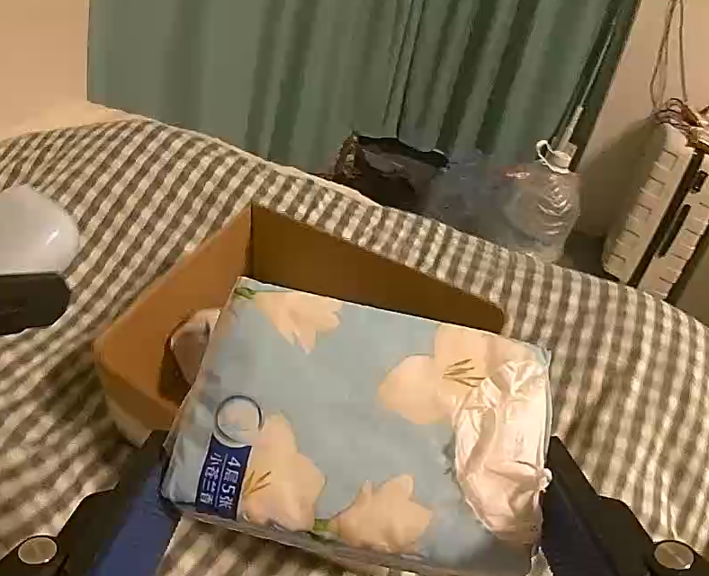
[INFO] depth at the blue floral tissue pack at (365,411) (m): 0.10
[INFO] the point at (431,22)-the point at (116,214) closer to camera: point at (116,214)
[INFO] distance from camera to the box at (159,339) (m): 0.38
